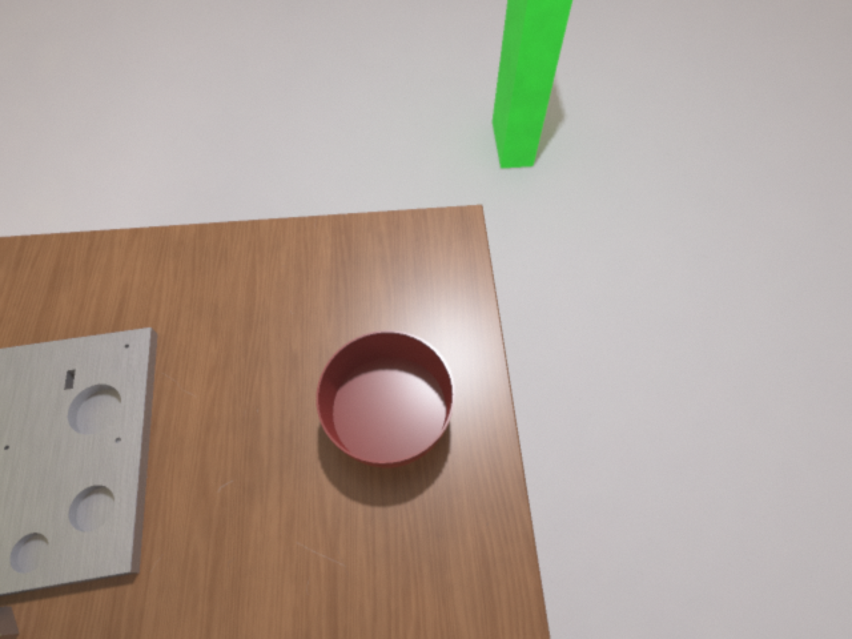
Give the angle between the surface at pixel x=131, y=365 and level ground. about 0 deg
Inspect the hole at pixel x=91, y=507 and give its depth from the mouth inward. about 1 cm
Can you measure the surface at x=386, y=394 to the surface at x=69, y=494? about 27 cm
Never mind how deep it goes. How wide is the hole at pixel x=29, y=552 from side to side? about 3 cm
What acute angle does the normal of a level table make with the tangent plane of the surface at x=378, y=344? about 6 deg
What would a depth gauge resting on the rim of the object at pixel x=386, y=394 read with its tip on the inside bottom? about 4 cm
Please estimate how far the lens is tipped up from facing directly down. about 27 deg
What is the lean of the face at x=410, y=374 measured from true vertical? about 90 deg
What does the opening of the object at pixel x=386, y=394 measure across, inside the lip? about 11 cm
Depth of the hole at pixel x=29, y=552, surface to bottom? about 1 cm
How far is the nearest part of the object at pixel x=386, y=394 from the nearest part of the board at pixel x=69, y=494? about 16 cm
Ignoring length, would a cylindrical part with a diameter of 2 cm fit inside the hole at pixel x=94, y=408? yes
